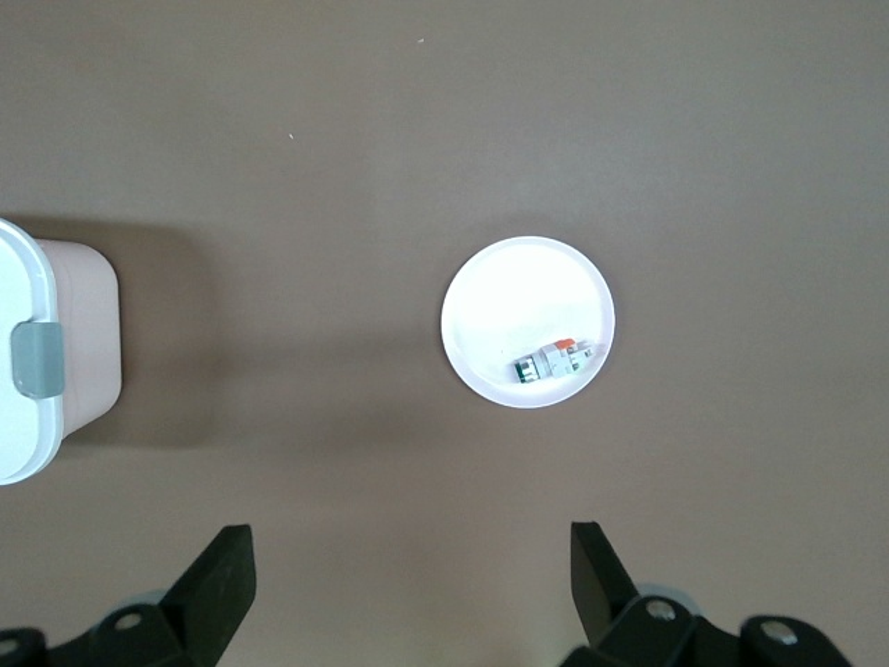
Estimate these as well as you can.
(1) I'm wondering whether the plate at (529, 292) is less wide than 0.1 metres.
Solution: No
